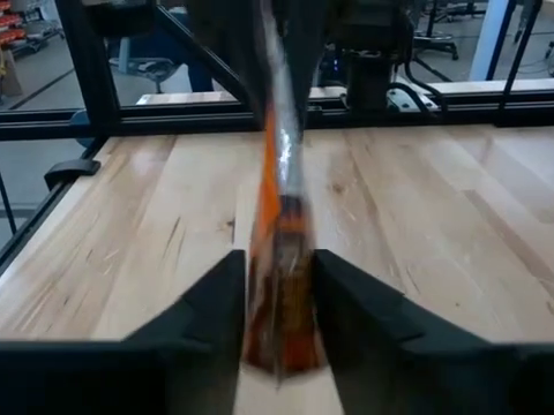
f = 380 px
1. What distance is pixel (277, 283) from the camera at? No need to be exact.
98 millimetres
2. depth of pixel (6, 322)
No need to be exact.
245 millimetres
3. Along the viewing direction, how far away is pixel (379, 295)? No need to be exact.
77 millimetres
